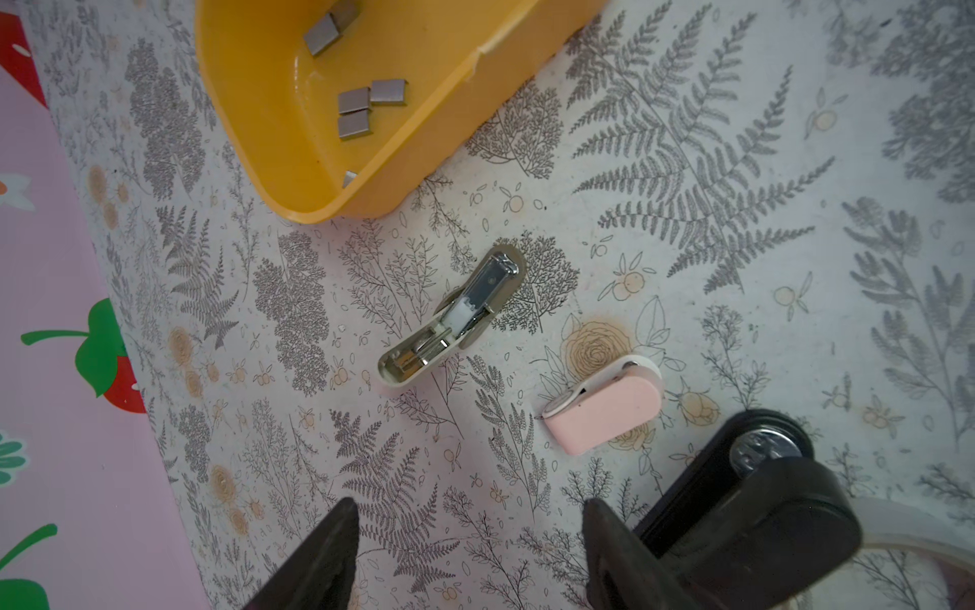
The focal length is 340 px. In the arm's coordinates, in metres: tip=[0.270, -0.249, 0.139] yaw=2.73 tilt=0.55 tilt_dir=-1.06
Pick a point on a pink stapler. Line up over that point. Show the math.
Pink stapler: at (614, 401)
Spot straight below the gripper: (562, 377)
Gap right in the picture: about 0.031 m
Gap up in the picture: about 0.003 m
Picture right, in the arm's axes = (cos(yaw), sin(yaw)) = (cos(2.73), sin(2.73)) = (-0.916, 0.400)
Picture up, in the arm's axes = (-sin(yaw), cos(yaw)) = (-0.400, -0.916)
Move = gap right * picture right + gap up * picture up = 0.031 * (-0.916, 0.400) + 0.003 * (-0.400, -0.916) = (-0.030, 0.010) m
Goal = tip + move = (0.270, -0.249) + (-0.030, 0.010) = (0.240, -0.239) m
Distance to move = sqrt((-0.030)^2 + 0.010^2) = 0.032 m
Lined up before moving (within 0.02 m)? 0.032 >= 0.02, so no
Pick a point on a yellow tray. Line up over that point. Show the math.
Yellow tray: at (394, 43)
Spot straight below the gripper: (562, 377)
Gap right in the picture: about -0.117 m
Gap up in the picture: about 0.200 m
Picture right, in the arm's axes = (cos(yaw), sin(yaw)) = (cos(2.73), sin(2.73)) = (-0.916, 0.400)
Picture up, in the arm's axes = (-sin(yaw), cos(yaw)) = (-0.400, -0.916)
Move = gap right * picture right + gap up * picture up = -0.117 * (-0.916, 0.400) + 0.200 * (-0.400, -0.916) = (0.027, -0.230) m
Goal = tip + move = (0.270, -0.249) + (0.027, -0.230) = (0.297, -0.479) m
Distance to move = sqrt(0.027^2 + (-0.230)^2) = 0.232 m
Lined up before moving (within 0.02 m)? 0.232 >= 0.02, so no
